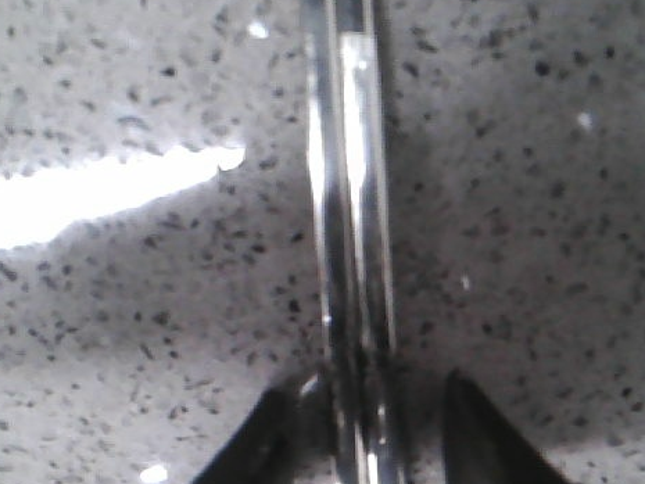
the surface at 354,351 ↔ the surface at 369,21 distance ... 0.05 m
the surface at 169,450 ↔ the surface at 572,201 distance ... 0.08 m
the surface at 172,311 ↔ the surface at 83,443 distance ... 0.03 m
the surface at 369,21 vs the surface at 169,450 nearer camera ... the surface at 369,21
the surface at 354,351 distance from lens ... 0.11 m
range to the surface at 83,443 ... 0.12 m
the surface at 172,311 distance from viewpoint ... 0.11 m
